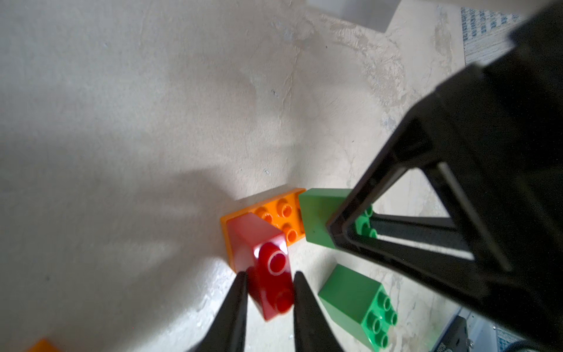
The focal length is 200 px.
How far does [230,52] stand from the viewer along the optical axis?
0.12 m

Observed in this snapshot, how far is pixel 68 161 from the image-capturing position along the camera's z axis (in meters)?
0.08

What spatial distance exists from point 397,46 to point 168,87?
26.8cm

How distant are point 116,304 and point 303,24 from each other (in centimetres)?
19.9

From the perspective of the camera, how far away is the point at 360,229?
10.9 centimetres

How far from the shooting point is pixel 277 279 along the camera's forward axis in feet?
0.28

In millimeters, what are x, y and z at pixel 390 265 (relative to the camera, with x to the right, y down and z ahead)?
(53, 40, 88)

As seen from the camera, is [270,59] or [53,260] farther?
[270,59]

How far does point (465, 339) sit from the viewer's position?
0.988ft

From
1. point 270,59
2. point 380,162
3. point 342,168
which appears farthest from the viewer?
point 342,168

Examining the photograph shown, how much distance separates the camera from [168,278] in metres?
0.10

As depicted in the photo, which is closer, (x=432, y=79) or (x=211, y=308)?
(x=211, y=308)

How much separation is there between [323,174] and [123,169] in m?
0.13

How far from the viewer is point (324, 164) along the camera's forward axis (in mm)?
160

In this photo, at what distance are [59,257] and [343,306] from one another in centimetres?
15.7

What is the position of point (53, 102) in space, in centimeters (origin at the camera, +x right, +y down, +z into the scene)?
(-8.8, -2.6, 7.9)

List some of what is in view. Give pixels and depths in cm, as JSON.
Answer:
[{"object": "table", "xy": [121, 121], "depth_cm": 9.0}, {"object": "long orange brick", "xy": [282, 210], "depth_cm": 12.7}, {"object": "red brick", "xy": [259, 243], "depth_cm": 8.3}, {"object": "spare green brick", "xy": [353, 299], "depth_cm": 13.7}]

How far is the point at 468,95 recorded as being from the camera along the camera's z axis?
1.87 inches
